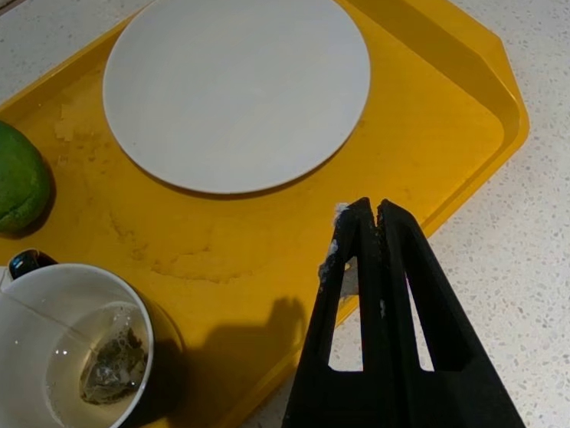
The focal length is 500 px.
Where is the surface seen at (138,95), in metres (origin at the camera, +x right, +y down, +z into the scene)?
(-0.110, -0.089, 0.394)

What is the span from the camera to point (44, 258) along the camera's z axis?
0.993 feet

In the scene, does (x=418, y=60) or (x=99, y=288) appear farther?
(x=418, y=60)

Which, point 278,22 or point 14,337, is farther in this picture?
point 278,22

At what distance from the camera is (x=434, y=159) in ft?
1.224

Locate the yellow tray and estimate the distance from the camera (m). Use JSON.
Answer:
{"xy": [450, 110], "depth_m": 0.390}

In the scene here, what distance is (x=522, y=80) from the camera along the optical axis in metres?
0.397

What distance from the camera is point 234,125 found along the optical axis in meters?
0.383

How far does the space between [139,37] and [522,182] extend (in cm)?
31.8

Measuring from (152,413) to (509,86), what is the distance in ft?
1.088

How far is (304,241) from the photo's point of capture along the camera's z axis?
1.160 feet

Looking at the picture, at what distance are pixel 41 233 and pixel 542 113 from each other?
1.280ft

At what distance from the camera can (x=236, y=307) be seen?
0.339 m

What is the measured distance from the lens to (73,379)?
0.948ft

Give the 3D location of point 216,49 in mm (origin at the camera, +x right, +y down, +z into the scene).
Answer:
(-54, -132, 413)

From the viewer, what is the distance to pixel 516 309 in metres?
0.322

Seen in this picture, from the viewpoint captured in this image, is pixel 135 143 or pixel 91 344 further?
pixel 135 143

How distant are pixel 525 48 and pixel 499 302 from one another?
22.5 centimetres
